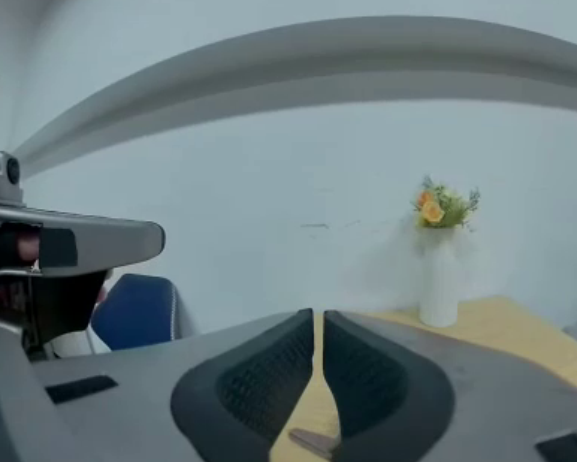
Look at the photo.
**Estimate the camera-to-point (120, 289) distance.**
Looks like 77.6 centimeters.

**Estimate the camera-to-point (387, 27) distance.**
Looks like 39.9 centimeters.

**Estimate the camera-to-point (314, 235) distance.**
Looks like 62.5 centimeters.

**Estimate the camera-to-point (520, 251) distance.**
Looks like 47.9 centimeters.

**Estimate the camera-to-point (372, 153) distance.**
Looks like 55.9 centimeters.

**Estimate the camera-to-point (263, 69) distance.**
Looks like 59.7 centimeters.

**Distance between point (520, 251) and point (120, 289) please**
approx 136.9 centimeters

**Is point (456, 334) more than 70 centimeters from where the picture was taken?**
no

